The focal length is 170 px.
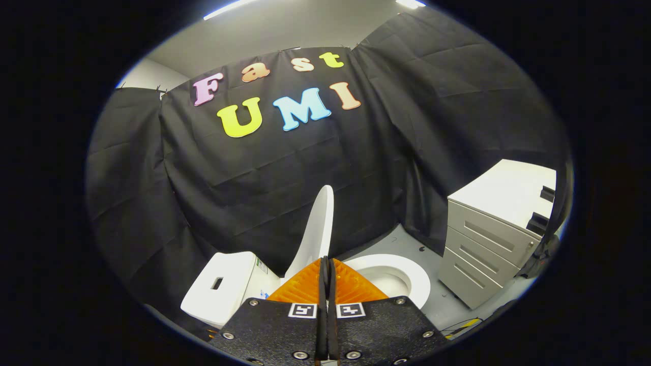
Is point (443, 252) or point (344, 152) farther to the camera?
point (344, 152)

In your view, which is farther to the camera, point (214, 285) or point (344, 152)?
point (344, 152)

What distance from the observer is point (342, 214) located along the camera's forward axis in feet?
3.873

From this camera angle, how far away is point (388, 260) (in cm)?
46.3

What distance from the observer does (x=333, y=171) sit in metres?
1.159

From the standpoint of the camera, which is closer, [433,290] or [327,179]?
[433,290]

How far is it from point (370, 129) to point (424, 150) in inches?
18.12

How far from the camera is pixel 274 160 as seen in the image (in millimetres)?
1052

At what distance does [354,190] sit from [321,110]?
74.5 cm

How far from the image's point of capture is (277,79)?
1.020 meters

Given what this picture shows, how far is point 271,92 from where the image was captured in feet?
3.342

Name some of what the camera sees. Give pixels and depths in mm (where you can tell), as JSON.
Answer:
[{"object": "drawer cabinet", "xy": [489, 243]}, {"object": "seat", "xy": [402, 275], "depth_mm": 410}, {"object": "tank", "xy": [224, 287], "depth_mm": 286}, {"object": "black cloth wall", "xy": [203, 193], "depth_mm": 877}]

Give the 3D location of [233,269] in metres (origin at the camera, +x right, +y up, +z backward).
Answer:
(-0.281, -0.265, -0.369)

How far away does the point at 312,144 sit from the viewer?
3.668 ft

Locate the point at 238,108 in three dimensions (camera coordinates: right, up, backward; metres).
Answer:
(-0.689, 0.694, -0.959)

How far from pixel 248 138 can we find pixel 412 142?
116.2 centimetres

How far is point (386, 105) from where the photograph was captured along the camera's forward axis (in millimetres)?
1143

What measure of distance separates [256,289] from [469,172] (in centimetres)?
123.3
